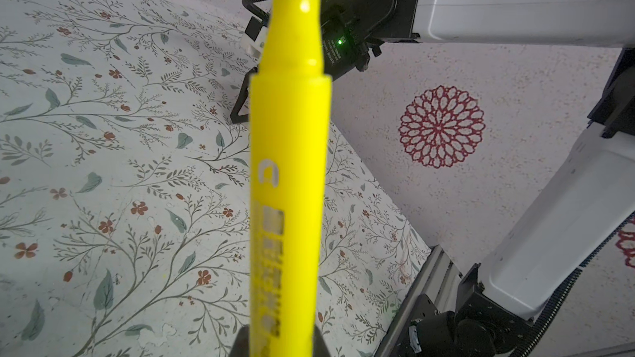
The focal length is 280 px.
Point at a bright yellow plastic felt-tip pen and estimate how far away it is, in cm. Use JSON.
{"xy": [291, 86], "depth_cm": 4.7}
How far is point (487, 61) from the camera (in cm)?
55.4
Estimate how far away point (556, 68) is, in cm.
49.2
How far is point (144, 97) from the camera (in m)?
0.389
